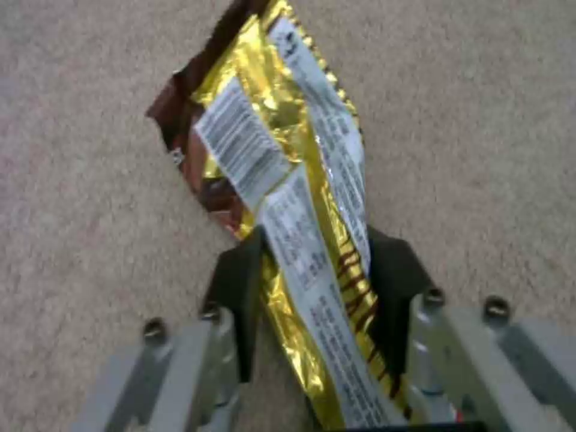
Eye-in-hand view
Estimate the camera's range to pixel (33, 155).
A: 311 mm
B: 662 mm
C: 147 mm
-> C
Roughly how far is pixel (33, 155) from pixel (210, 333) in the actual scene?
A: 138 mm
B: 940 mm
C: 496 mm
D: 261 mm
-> A
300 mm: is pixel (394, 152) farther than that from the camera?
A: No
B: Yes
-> A
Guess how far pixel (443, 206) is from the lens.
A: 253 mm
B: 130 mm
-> B
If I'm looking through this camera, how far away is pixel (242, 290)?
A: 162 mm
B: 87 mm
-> B
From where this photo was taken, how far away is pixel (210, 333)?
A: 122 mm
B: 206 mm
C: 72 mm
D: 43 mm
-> C
